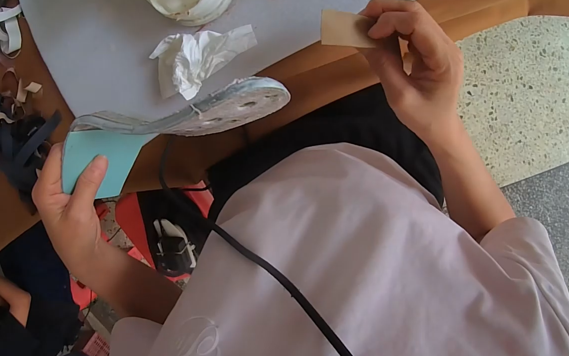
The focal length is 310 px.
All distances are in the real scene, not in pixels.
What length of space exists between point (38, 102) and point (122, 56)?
19.7 centimetres

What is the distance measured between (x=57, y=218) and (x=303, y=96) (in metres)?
0.298

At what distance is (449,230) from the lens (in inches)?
7.73

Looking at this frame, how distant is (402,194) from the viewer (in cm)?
21.2

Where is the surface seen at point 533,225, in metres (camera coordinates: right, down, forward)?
(0.224, 0.036, 0.207)

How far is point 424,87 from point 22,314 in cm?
120.8

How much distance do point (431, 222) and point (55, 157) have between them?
0.899 feet

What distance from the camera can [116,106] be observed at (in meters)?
0.308

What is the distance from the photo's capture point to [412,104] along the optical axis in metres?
0.201

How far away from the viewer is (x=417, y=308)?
0.154 meters

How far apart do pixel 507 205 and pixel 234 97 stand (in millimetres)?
334

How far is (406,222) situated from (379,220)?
19 mm

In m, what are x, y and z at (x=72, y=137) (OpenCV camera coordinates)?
(-0.144, -0.031, 0.174)

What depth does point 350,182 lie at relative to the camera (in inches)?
8.73

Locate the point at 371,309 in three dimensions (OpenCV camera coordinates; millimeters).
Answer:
(49, 72, 156)

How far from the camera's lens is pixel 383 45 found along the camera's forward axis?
0.674 feet

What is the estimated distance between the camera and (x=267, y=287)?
183 mm

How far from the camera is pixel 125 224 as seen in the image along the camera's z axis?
710 mm
